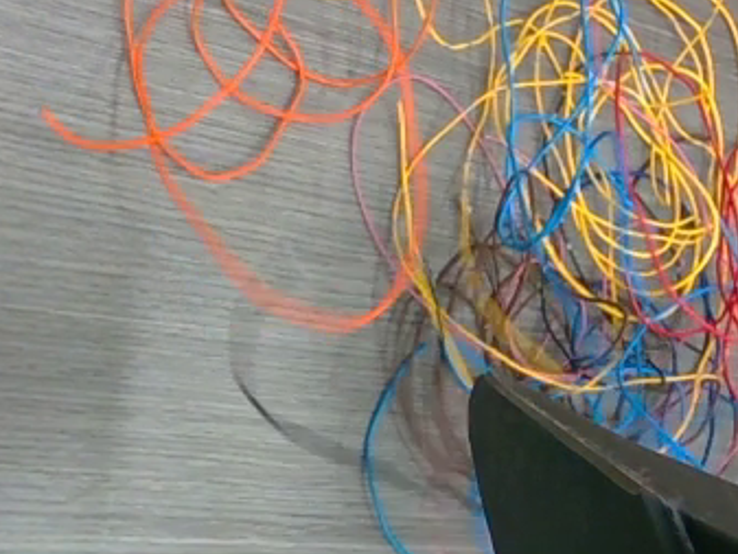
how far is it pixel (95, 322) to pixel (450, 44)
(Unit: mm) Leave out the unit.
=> 192
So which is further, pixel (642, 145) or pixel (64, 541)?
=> pixel (642, 145)
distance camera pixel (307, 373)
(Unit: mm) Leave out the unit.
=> 331
